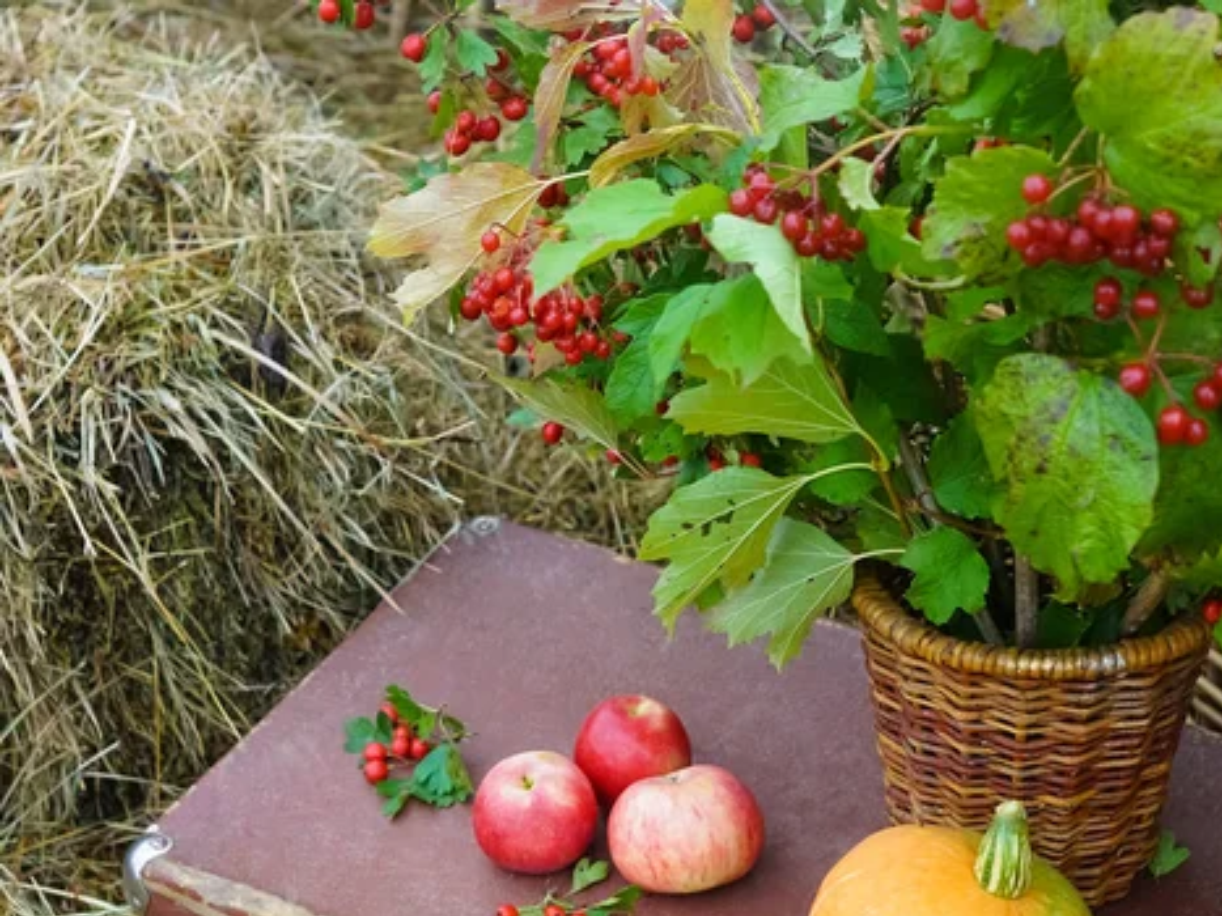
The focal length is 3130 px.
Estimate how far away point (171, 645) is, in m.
1.881
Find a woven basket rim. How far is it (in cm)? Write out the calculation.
Position in the image: (1021, 660)
Edge pixels: (862, 621), (1202, 655)
Size in the image = sqrt((1202 - 862)^2 + (655 - 621)^2) = 342 px
True size: about 15.5 cm
Depth = focal length * true size / size in the image = 3130 * 15.5 / 342 = 141.9 cm
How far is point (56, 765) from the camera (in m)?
1.871
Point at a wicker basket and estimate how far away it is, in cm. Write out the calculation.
Position in the image: (1032, 734)
Edge pixels: (872, 681), (1165, 778)
Size in the image = sqrt((1165 - 872)^2 + (778 - 681)^2) = 309 px
True size: about 14.4 cm
Depth = focal length * true size / size in the image = 3130 * 14.4 / 309 = 145.9 cm
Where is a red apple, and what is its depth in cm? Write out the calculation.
Position in the image: (686, 830)
Edge pixels: (611, 844), (762, 820)
Size in the image = sqrt((762 - 611)^2 + (844 - 820)^2) = 153 px
True size: about 7.7 cm
Depth = focal length * true size / size in the image = 3130 * 7.7 / 153 = 157.5 cm
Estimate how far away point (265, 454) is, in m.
1.878
